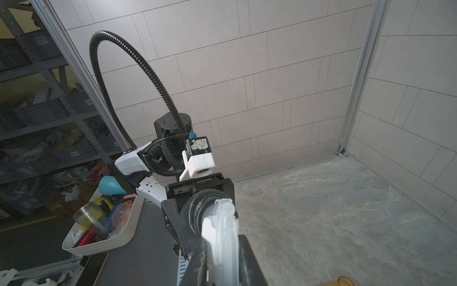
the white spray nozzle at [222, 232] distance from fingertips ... 1.4 cm
